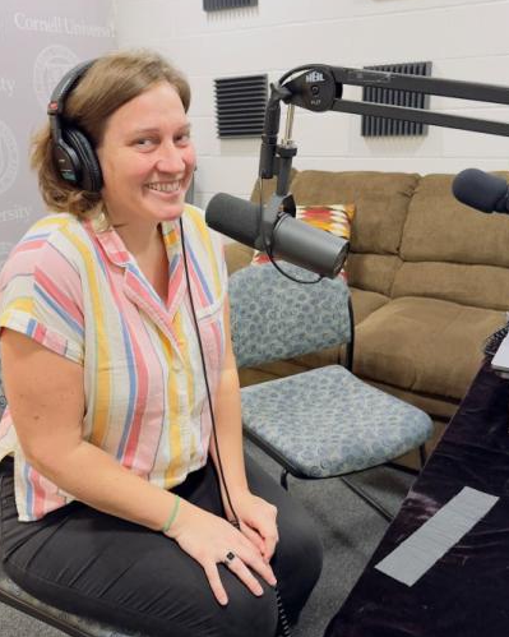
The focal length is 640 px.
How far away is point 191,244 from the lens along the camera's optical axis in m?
1.33

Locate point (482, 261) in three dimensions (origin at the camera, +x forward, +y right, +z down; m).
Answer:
(2.70, 0.95, -0.24)

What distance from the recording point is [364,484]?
2271 mm

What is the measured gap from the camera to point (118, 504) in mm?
1097

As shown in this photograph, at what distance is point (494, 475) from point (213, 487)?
543 mm

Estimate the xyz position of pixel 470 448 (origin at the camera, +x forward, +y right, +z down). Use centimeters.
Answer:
(120, 40, 24)

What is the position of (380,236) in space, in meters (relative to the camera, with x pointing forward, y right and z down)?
(2.93, 0.57, -0.37)

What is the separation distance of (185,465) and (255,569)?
0.24 metres

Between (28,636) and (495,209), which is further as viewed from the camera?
(28,636)

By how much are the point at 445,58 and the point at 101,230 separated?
2380 mm

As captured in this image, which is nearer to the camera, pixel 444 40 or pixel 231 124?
pixel 444 40

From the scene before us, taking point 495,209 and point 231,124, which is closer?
point 495,209

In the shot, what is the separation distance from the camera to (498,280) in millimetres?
2643

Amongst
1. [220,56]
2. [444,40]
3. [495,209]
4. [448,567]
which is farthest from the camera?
[220,56]

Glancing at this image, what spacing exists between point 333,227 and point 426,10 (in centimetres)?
107

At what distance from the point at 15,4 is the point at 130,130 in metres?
2.47

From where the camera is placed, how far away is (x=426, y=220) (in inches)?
111

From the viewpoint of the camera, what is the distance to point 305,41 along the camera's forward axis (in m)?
3.27

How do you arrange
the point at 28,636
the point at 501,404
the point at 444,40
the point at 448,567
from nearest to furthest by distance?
the point at 448,567 < the point at 501,404 < the point at 28,636 < the point at 444,40

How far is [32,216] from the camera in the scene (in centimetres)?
328

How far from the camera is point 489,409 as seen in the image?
53.3 inches

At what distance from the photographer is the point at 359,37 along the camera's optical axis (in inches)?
123

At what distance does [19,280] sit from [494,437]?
0.92 metres
